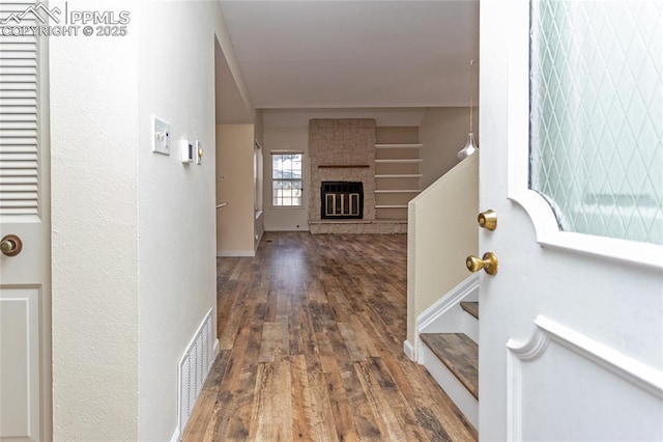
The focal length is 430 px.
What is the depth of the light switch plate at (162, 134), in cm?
143.5
